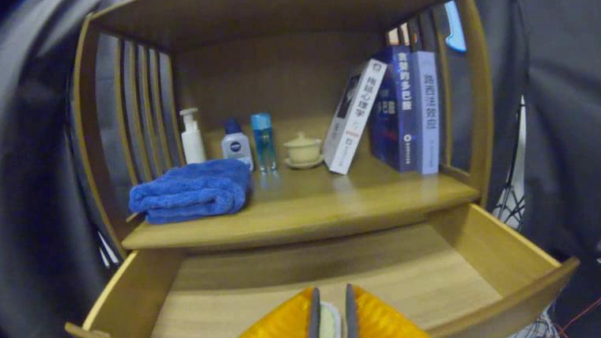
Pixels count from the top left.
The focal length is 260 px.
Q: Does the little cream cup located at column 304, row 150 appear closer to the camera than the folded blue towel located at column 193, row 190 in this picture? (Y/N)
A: N
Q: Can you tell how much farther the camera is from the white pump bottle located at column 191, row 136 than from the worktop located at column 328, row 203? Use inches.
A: 6.9 inches
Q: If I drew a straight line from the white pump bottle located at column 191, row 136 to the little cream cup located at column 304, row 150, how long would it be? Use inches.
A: 9.9 inches
